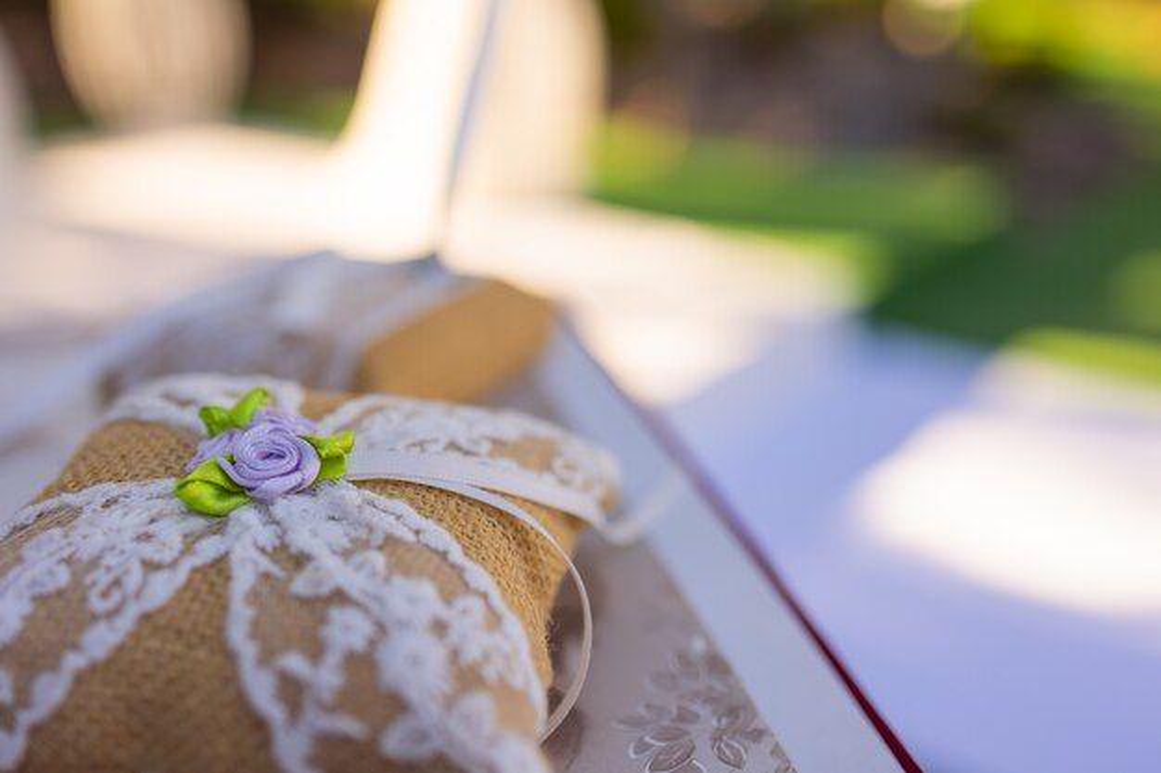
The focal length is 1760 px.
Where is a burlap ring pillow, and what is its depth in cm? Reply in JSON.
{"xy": [353, 334], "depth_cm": 52.3}
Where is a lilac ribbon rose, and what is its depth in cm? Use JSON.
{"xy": [271, 460], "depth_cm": 38.9}
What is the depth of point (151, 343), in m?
0.540
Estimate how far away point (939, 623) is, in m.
0.538
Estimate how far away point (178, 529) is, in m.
0.382
